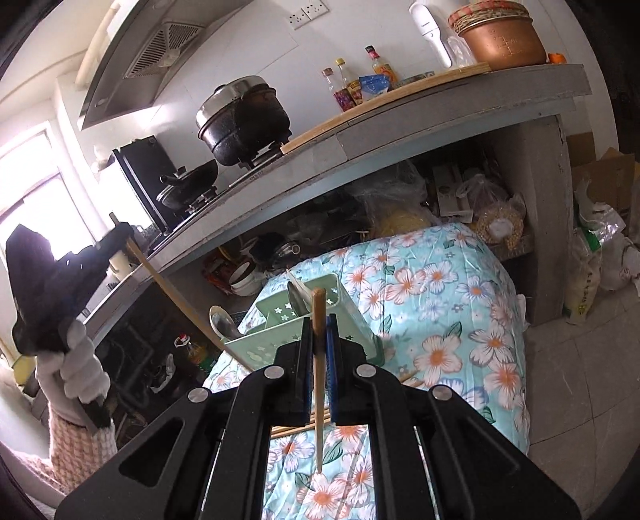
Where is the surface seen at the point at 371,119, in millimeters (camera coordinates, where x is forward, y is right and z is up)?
(378, 98, 260)

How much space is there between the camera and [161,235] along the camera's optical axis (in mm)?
1137

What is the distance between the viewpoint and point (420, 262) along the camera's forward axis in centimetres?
41.8

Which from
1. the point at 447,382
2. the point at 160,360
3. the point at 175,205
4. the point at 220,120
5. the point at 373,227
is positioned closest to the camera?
the point at 447,382

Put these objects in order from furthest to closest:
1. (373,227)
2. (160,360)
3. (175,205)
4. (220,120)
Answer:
(160,360) → (175,205) → (373,227) → (220,120)

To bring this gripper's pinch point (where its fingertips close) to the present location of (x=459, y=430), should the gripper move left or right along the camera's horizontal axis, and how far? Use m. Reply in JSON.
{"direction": "right", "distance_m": 0.040}

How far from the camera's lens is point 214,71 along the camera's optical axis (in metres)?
0.847

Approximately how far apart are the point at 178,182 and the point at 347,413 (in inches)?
36.64

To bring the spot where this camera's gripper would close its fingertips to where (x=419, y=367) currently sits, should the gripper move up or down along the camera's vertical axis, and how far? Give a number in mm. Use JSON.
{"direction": "down", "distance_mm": 96}

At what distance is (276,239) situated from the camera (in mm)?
1317

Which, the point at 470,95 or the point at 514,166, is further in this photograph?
the point at 514,166

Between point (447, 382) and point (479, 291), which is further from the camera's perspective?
point (479, 291)

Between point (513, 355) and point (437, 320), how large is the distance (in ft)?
0.410

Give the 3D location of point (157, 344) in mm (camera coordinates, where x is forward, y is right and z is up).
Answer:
(1277, -1025, -515)

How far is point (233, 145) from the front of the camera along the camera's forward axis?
62.4 centimetres

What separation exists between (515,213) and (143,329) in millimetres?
1861

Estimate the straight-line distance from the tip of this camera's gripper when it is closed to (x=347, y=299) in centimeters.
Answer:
15.9

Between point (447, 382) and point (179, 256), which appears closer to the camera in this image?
point (447, 382)

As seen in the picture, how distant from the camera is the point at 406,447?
48mm

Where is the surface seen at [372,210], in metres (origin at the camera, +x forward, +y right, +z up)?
(0.713, 0.165, 0.161)

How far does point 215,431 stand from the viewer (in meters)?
0.063

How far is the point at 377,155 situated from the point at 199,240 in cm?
55.3

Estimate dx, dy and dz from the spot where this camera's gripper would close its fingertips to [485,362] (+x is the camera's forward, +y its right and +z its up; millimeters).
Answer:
(97, 200, -80)

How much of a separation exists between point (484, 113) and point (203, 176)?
964mm

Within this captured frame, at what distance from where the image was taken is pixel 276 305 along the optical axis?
35.1 cm

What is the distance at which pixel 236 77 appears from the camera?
0.857 metres

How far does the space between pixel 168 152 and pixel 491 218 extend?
162.2 centimetres
